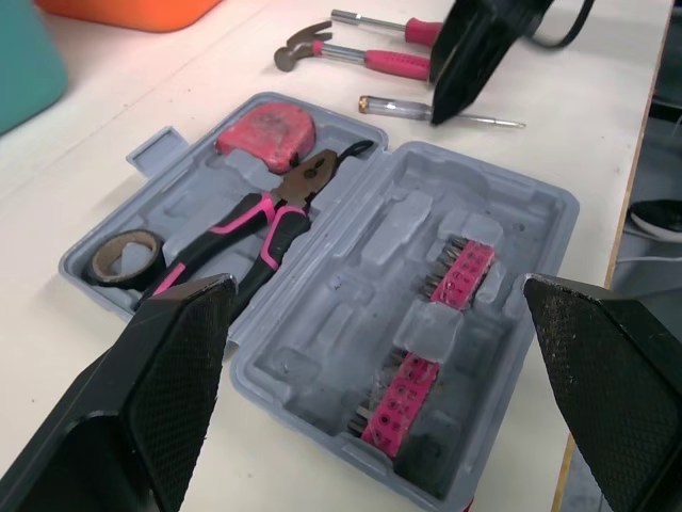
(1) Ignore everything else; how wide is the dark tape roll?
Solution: 44 mm, roughly.
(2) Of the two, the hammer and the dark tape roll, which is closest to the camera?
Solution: The closer one is the dark tape roll.
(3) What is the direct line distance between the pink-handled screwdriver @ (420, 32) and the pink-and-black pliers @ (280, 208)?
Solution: Roughly 257 mm in a straight line.
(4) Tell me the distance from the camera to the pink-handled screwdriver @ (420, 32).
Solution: Estimated at 402 mm.
